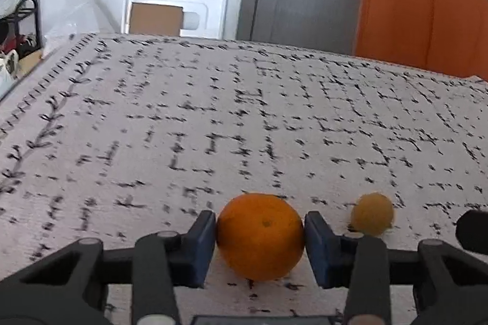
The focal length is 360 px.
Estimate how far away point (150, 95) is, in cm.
30.1
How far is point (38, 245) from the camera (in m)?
0.155
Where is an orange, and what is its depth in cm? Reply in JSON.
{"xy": [259, 229], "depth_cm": 13.4}
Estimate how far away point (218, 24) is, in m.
1.598
